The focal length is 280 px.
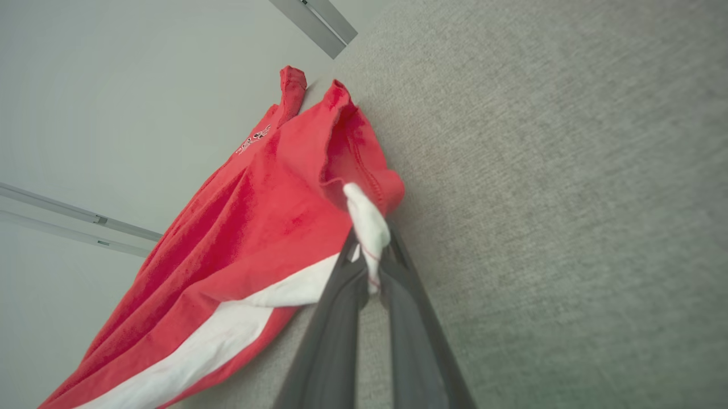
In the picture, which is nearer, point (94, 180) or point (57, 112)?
point (57, 112)

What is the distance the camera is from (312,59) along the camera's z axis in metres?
0.591

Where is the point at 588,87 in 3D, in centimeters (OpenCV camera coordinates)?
(7.8, -4.1, 9.5)

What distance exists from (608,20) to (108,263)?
3.976 feet

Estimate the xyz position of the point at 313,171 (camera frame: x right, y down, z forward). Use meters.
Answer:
(-0.024, -0.016, 0.136)

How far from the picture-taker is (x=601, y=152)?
0.085 meters

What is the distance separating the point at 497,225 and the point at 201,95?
0.725 meters

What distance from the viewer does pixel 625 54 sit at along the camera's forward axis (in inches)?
3.55

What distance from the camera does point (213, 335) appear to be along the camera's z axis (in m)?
0.157

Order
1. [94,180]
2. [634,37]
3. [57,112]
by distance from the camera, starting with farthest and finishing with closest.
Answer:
[94,180] → [57,112] → [634,37]

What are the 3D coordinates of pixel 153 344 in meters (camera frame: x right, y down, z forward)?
(-0.128, 0.086, 0.168)

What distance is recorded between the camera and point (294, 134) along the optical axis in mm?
189

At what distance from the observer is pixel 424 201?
0.404 feet

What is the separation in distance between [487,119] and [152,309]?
22.6cm

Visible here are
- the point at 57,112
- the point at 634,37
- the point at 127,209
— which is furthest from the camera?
the point at 127,209

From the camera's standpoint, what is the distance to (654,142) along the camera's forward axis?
0.077 meters

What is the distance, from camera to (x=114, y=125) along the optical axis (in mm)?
674

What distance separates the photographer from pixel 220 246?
0.199 m

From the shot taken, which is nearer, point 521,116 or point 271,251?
point 521,116

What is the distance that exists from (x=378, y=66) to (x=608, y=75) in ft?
0.482

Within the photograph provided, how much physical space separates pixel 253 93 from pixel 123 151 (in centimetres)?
42.3

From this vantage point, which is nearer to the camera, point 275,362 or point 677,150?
point 677,150

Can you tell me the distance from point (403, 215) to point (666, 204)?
3.33 inches
